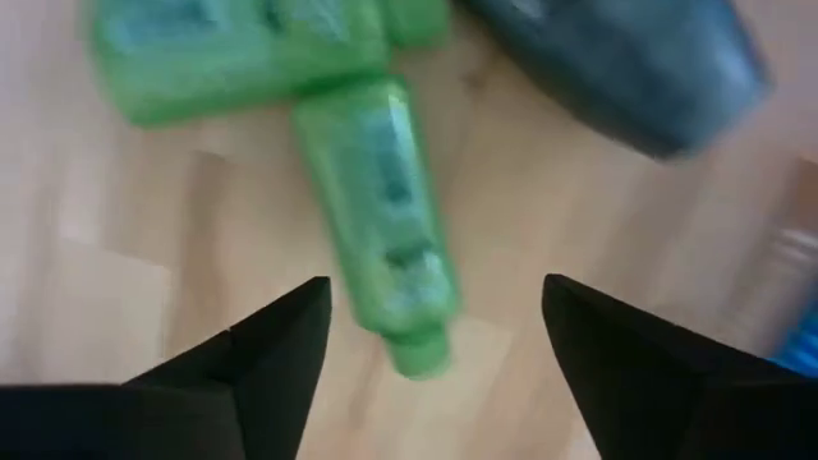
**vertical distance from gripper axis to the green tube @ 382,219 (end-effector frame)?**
15 mm up

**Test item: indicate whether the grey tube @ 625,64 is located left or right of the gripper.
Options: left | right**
right

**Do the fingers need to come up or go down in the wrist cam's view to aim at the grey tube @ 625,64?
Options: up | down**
up

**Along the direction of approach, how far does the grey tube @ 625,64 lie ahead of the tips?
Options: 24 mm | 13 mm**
13 mm

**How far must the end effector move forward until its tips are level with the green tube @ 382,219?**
19 mm

